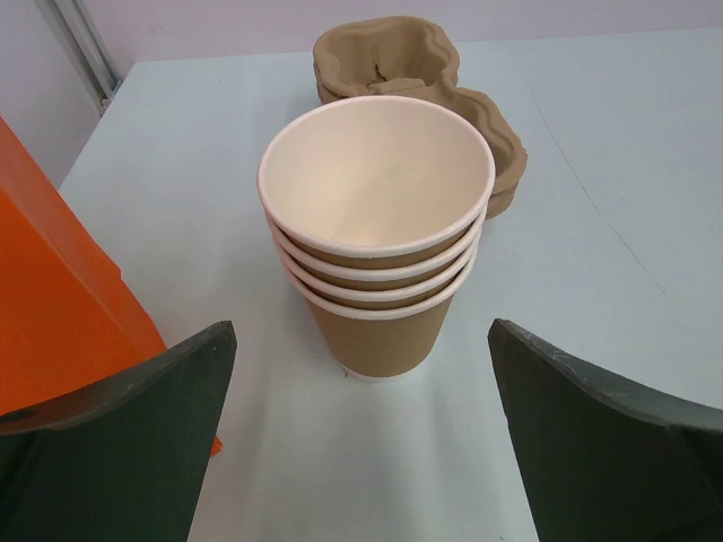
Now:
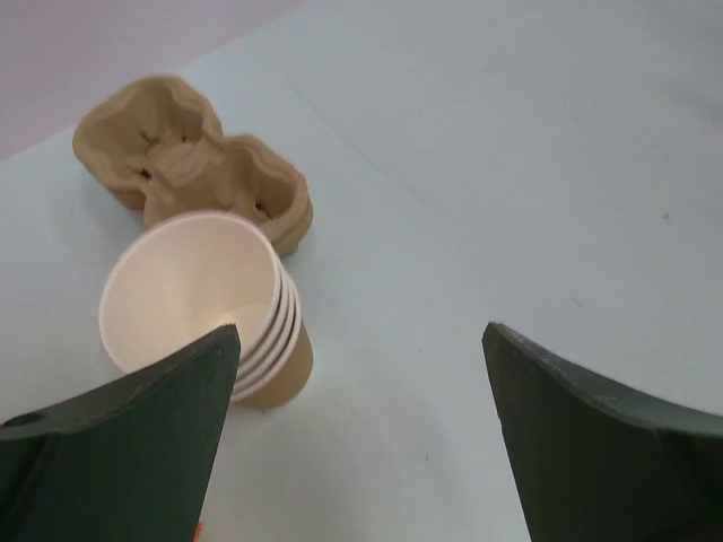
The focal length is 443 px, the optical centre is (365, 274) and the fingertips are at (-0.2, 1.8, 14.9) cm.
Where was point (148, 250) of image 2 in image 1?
[349, 112]
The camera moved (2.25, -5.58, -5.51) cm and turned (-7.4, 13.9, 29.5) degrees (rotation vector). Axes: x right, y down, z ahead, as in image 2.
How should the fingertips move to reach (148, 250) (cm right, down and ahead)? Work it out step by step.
Match in image 1: (349, 112)
Lens distortion: small
Without the rotation = (349, 112) rotated by (7.4, -13.9, -29.5) degrees = (134, 95)
Disparity in y = 95 - 250 = -155 px
Pixels from centre = 95 - 274 = -179 px
Depth = (focal length * move down - pixels from centre * move ahead) / disparity = (443 * (-5.58) - (-179) * (-5.51)) / (-155) = (-2471.94 - 986.29) / (-155) = -3458.23 / (-155) = 22.3 cm
Right of the camera = (x - centre x) * depth / focal length = (148 - 365) * 22.3 / 443 = -10.9 cm
Down from the camera = (y - centre y) * depth / focal length = (250 - 274) * 22.3 / 443 = -1.2 cm
Offset = (right, down, depth) - fingertips = (-10.9, -1.2, 22.3) - (-0.2, 1.8, 14.9) = (-10.7, -3.0, 7.4) cm
Would closing now pinch that exact spot? no
